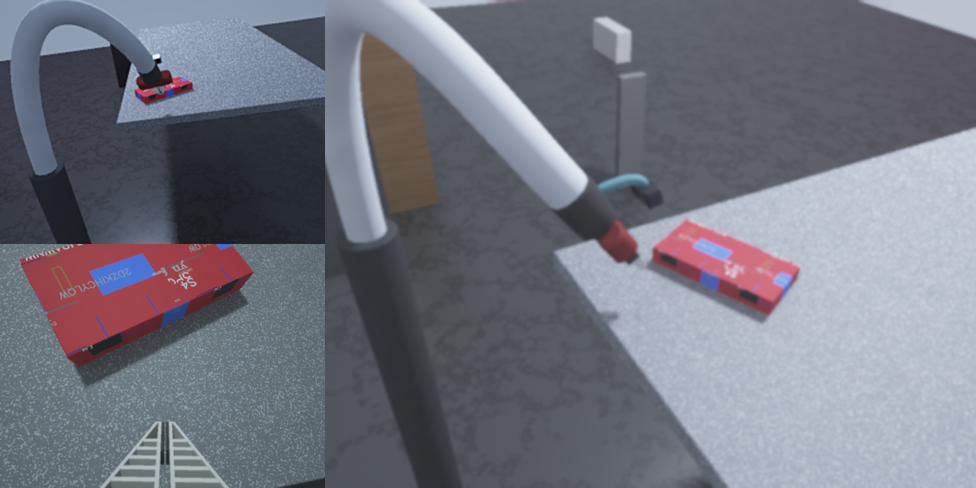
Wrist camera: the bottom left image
(1) How much is the distance from the point at (108, 265) to the box at (129, 287)? Reply in plain English.
Solution: In the real scene, the point at (108, 265) and the box at (129, 287) are separated by 3 centimeters, point to point.
(2) What is the distance between the camera and the point at (265, 416)? Reply in plain English.
Solution: From the viewpoint of this photo, the point at (265, 416) is 17 centimeters away.
(3) Tell me how far into the scene the box at (129, 287) sits, measured from the camera. Reply in plain English.
Solution: The z-distance from the camera to the box at (129, 287) is 15 centimeters.
(4) From where the camera stands, is the point at (110, 373) or the point at (233, 320) closer? Reply in plain English.
Solution: Depth-wise, of the point at (110, 373) and the point at (233, 320), the nearer is the point at (110, 373).
(5) What depth would a depth sensor at the camera report for the point at (19, 380)? Reply in plain English.
Solution: The point at (19, 380) is at a depth of 15 centimeters.
(6) please estimate depth for the point at (108, 265)
Reply in plain English.
Solution: Along the camera's viewing axis, the point at (108, 265) is 16 centimeters out.
(7) So how far away from us is the point at (145, 253) in this picture? Reply in plain English.
Solution: In this image, the depth of the point at (145, 253) is roughly 17 centimeters.
